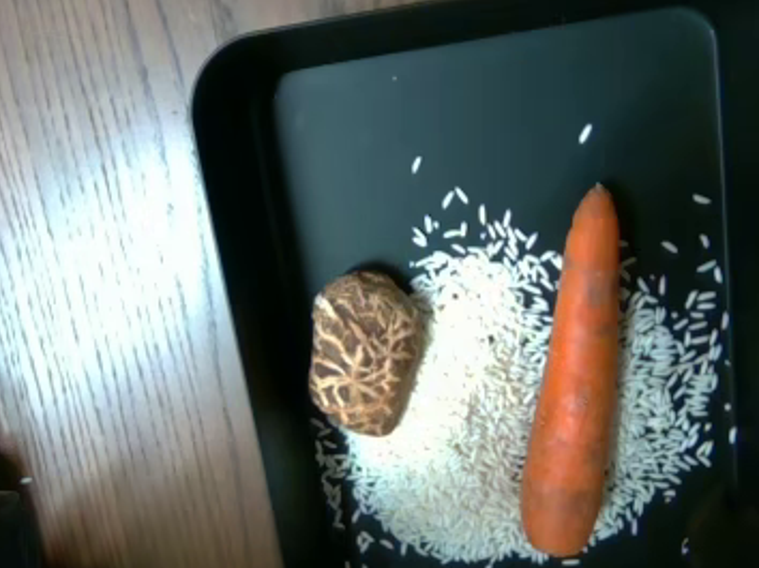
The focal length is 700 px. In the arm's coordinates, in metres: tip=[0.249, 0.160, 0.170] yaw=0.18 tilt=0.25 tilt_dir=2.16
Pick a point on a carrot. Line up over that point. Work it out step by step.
Carrot: pixel (571, 427)
Spot straight below the gripper: (411, 267)
Offset right in the image: about 0.059 m
Offset up in the image: about -0.051 m
Image right, in the arm's axes = (cos(yaw), sin(yaw)) = (cos(0.18), sin(0.18)) = (0.984, 0.179)
Image up, in the arm's axes = (-sin(yaw), cos(yaw)) = (-0.179, 0.984)
Move = offset right * image right + offset up * image up = 0.059 * (0.984, 0.179) + (-0.051) * (-0.179, 0.984) = (0.067, -0.040) m
Goal = tip + move = (0.249, 0.160) + (0.067, -0.040) = (0.316, 0.120) m
Distance to move = sqrt(0.067^2 + (-0.040)^2) = 0.078 m
Lined up to begin with (within 0.02 m)? 0.078 >= 0.02, so no
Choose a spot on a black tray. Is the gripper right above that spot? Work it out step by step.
Black tray: pixel (648, 50)
Spot straight below the gripper: (411, 267)
Offset right in the image: about 0.079 m
Offset up in the image: about 0.079 m
Image right, in the arm's axes = (cos(yaw), sin(yaw)) = (cos(0.18), sin(0.18)) = (0.984, 0.179)
Image up, in the arm's axes = (-sin(yaw), cos(yaw)) = (-0.179, 0.984)
Move = offset right * image right + offset up * image up = 0.079 * (0.984, 0.179) + 0.079 * (-0.179, 0.984) = (0.064, 0.092) m
Goal = tip + move = (0.249, 0.160) + (0.064, 0.092) = (0.313, 0.252) m
Distance to move = sqrt(0.064^2 + 0.092^2) = 0.112 m
Lined up (within 0.02 m)? 0.112 >= 0.02, so no
